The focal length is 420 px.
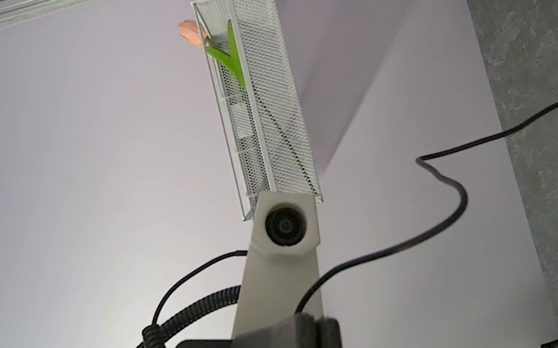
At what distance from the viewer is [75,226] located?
2.289ft

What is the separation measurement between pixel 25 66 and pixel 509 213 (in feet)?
2.658

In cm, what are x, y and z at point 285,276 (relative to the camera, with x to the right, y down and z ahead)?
(0.4, 4.4, 19.8)

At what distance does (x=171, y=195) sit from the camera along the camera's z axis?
0.687 m

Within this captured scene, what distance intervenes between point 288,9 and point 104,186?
0.400 meters

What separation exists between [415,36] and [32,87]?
0.622 meters

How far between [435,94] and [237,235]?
15.06 inches

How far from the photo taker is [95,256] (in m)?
0.697

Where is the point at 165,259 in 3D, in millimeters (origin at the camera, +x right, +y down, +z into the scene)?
(-178, 126, 690)

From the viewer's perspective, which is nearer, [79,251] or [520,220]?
[520,220]

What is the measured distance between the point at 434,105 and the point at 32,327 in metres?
0.726

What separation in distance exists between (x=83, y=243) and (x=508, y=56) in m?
0.684

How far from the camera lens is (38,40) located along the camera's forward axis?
69.4 centimetres

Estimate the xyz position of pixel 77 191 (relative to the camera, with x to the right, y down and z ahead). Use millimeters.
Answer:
(-320, 25, 696)

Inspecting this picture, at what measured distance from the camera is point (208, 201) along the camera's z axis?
0.684 m

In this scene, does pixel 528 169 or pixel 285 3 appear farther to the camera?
pixel 285 3

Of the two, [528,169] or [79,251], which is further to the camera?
[79,251]

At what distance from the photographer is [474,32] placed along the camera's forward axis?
643mm

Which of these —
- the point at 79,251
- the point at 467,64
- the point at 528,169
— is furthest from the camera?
the point at 79,251

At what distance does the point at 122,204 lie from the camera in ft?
2.271

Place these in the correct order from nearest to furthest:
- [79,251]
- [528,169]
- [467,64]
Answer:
1. [528,169]
2. [467,64]
3. [79,251]

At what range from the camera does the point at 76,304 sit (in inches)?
27.56

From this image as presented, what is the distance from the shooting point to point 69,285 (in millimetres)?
700
